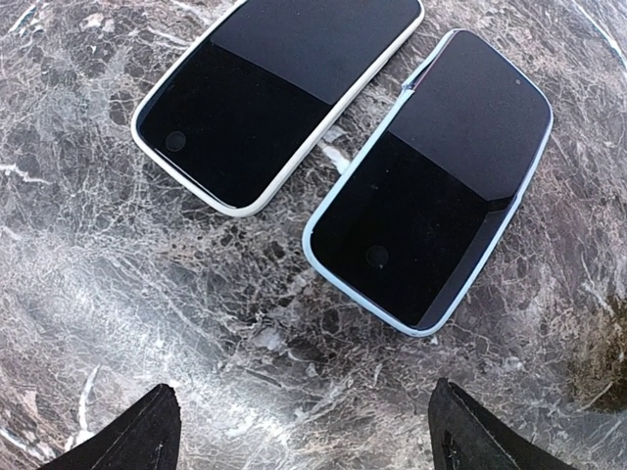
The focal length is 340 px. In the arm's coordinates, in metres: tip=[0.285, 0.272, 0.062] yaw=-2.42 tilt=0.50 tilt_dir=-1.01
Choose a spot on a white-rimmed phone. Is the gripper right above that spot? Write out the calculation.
White-rimmed phone: at (245, 105)
Going straight down, the gripper lands at: (296, 357)
Gap right in the image ≈ -0.022 m
Gap up in the image ≈ 0.110 m
Image right, in the arm's axes = (cos(yaw), sin(yaw)) = (cos(-2.42), sin(-2.42)) = (-0.751, -0.661)
Image up, in the arm's axes = (-sin(yaw), cos(yaw)) = (0.661, -0.751)
Move = gap right × image right + gap up × image up = -0.022 × (-0.751, -0.661) + 0.110 × (0.661, -0.751) = (0.089, -0.068) m
Goal = tip + move = (0.285, 0.272) + (0.089, -0.068) = (0.374, 0.204) m
Length of the move = √(0.089² + (-0.068)²) = 0.112 m
Lined up (within 0.02 m)? 0.112 ≥ 0.02, so no
